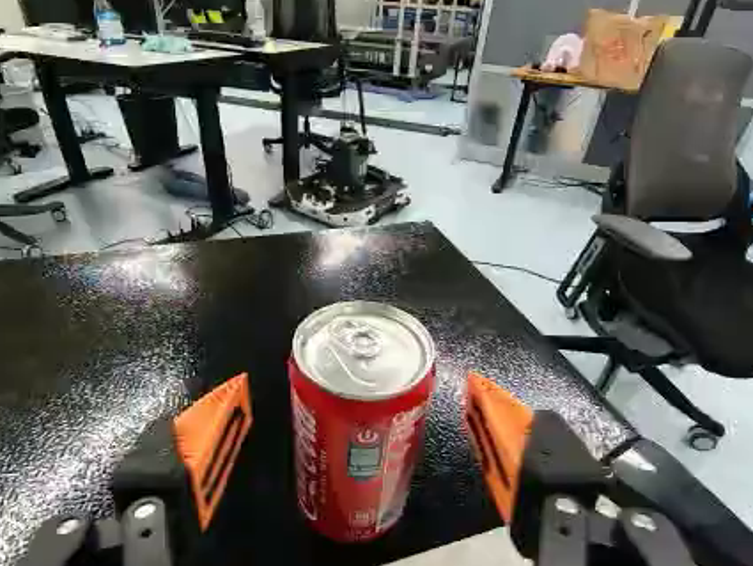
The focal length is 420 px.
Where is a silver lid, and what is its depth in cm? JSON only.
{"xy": [365, 350], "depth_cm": 15.5}
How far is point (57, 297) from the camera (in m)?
0.332
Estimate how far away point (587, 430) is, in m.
0.259
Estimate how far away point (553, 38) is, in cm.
265.2
